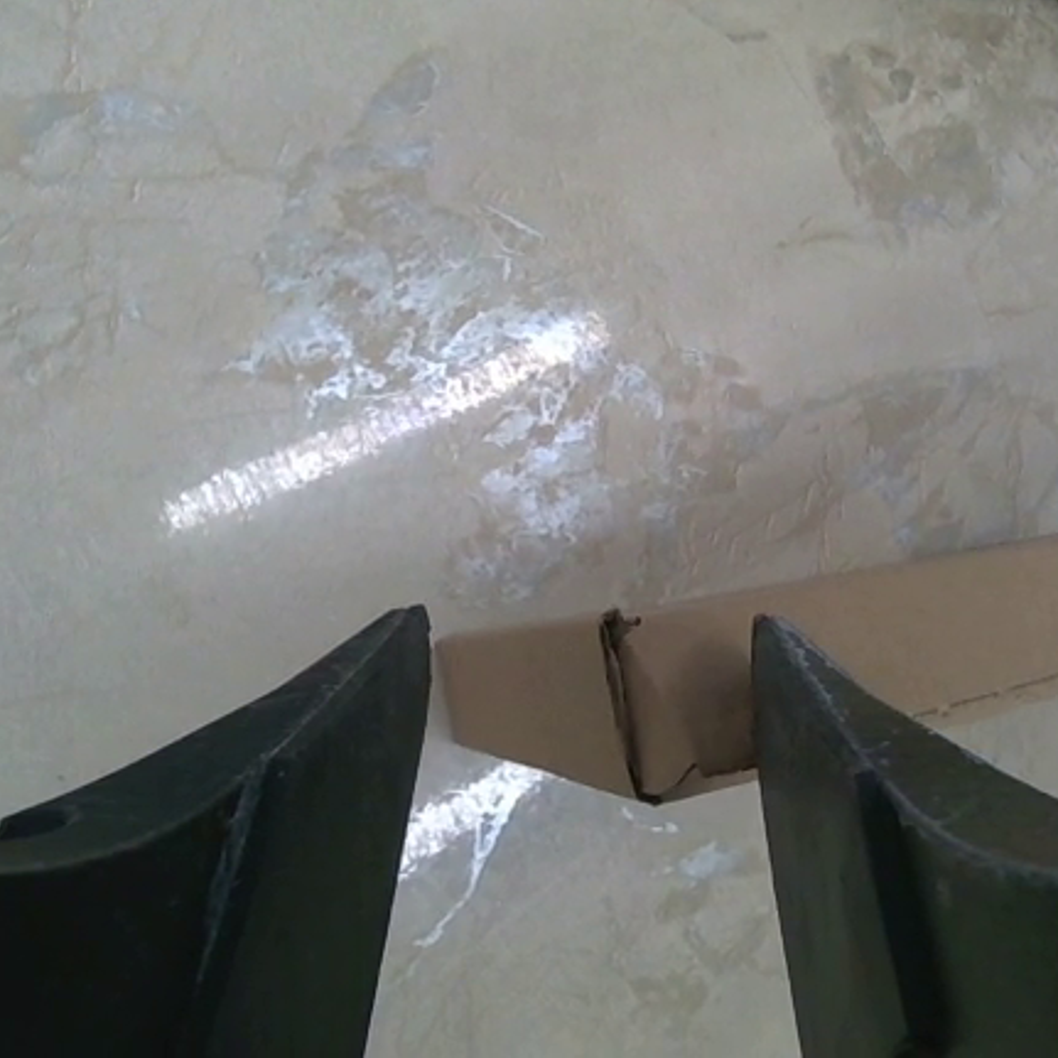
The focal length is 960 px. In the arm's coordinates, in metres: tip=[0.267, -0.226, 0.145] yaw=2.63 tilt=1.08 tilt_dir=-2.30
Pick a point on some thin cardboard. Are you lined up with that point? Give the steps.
Thin cardboard: at (627, 703)
Going straight down, the gripper lands at: (427, 647)
Error right in the image: about 0.009 m
Error up in the image: about -0.011 m
Image right, in the arm's axes = (cos(yaw), sin(yaw)) = (cos(2.63), sin(2.63)) = (-0.872, 0.490)
Image up, in the arm's axes = (-sin(yaw), cos(yaw)) = (-0.490, -0.872)
Move = error right * image right + error up * image up = 0.009 * (-0.872, 0.490) + (-0.011) * (-0.490, -0.872) = (-0.002, 0.014) m
Goal = tip + move = (0.267, -0.226) + (-0.002, 0.014) = (0.265, -0.212) m
Distance to move = sqrt((-0.002)^2 + 0.014^2) = 0.014 m
Lined up (within 0.02 m)? 0.014 < 0.02, so yes
